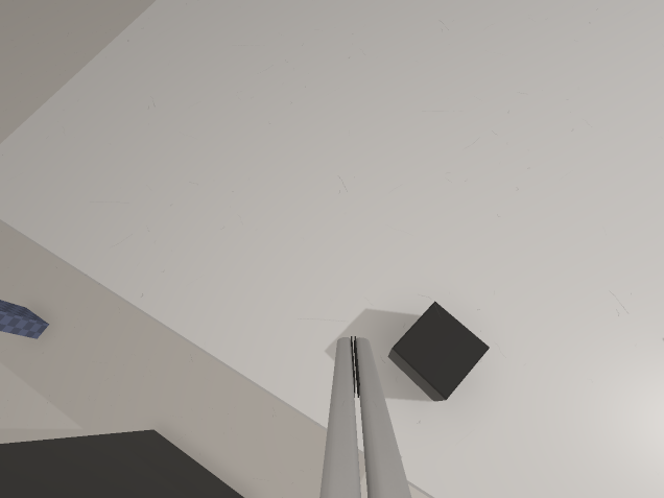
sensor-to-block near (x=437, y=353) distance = 0.24 m
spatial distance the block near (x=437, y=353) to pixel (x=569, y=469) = 0.12 m
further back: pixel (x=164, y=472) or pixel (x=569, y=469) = pixel (x=164, y=472)
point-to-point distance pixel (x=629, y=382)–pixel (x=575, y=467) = 0.07 m
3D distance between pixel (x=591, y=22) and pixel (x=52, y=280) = 1.56 m
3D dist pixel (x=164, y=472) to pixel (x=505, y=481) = 0.85 m
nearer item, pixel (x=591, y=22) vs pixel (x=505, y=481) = pixel (x=505, y=481)
